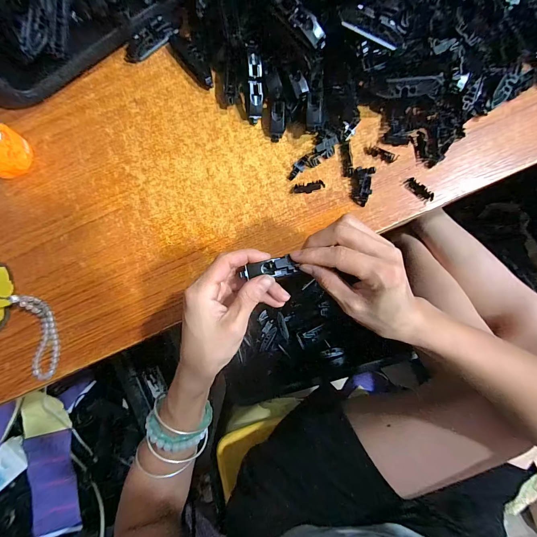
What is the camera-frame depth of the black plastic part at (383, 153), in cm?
35.5
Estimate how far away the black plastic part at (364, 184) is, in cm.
34.9
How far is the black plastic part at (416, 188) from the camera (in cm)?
34.6
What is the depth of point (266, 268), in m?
0.26
